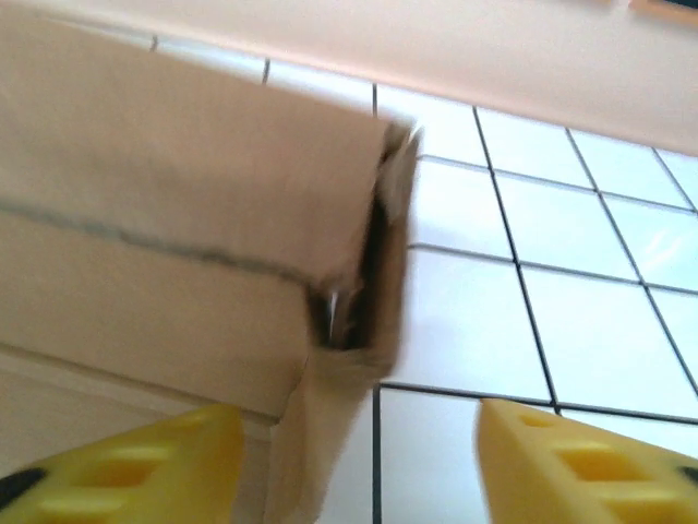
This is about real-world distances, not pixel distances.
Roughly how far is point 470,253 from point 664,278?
0.512 ft

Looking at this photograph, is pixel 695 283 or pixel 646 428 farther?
pixel 695 283

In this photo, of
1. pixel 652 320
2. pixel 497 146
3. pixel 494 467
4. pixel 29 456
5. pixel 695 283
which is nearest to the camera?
pixel 494 467

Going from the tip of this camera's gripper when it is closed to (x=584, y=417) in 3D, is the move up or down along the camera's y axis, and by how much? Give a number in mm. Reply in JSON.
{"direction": "down", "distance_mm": 47}

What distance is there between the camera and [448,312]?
25.4 cm

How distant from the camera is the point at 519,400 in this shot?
0.746 feet

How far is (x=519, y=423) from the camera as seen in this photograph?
0.254ft

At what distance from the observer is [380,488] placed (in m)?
0.19

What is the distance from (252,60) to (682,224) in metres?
0.40

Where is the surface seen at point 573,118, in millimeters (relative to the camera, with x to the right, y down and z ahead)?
(239, -157, 455)

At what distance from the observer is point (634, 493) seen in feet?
0.19

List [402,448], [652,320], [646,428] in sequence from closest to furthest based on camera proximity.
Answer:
1. [402,448]
2. [646,428]
3. [652,320]

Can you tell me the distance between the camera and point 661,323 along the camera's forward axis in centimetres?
28.6

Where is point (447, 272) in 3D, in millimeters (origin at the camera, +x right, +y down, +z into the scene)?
(63, 4, 274)

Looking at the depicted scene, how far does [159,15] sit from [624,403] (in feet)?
1.55

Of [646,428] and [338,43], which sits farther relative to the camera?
[338,43]

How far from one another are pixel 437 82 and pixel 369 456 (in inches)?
14.56

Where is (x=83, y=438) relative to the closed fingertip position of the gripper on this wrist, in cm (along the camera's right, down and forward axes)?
(-10.9, 3.5, 7.8)

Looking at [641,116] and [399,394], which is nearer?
[399,394]

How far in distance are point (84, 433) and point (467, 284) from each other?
0.702 ft

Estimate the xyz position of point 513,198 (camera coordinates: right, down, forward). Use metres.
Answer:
(0.129, -0.054, 0.338)

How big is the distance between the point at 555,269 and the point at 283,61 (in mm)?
295

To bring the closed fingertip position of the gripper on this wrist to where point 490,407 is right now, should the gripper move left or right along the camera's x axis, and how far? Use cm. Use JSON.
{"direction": "right", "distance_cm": 2.6}

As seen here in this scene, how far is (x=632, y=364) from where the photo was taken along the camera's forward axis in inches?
10.18

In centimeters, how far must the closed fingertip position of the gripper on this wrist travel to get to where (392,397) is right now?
12.5

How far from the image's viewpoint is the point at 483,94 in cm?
44.2

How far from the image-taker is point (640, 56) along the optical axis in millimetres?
414
